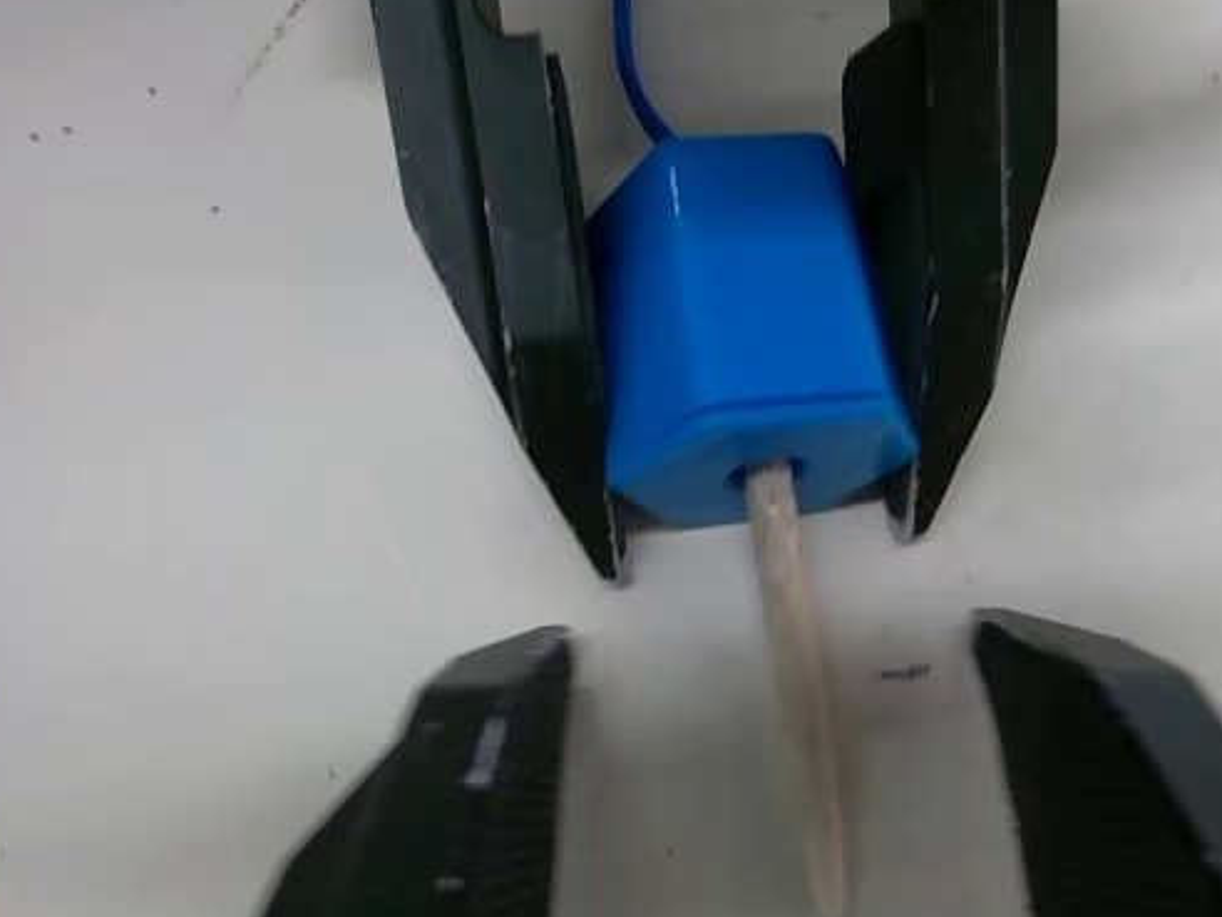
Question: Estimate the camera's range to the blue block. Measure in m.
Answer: 0.088

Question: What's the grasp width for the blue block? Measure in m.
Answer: 0.026

